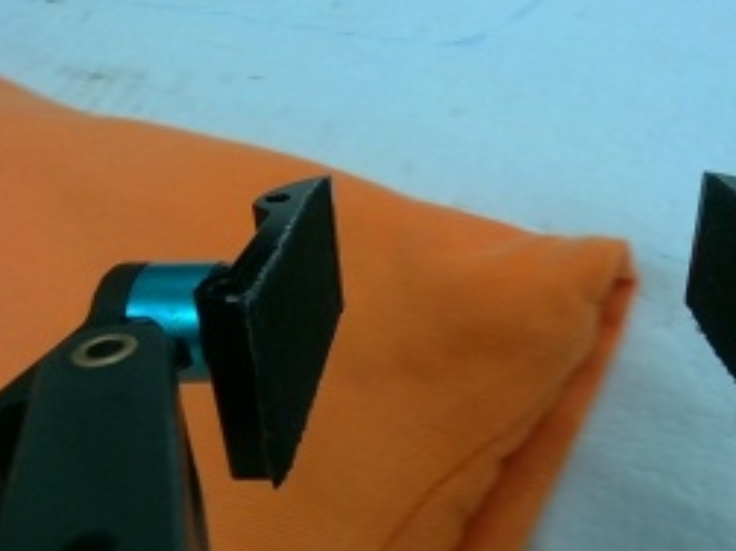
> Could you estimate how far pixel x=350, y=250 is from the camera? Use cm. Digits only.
17.0
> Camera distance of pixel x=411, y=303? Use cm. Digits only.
15.7
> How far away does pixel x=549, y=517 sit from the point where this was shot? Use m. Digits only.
0.125
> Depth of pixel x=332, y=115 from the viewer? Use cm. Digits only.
20.3
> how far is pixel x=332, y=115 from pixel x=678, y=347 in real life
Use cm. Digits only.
12.6
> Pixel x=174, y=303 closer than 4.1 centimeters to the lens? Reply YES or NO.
NO
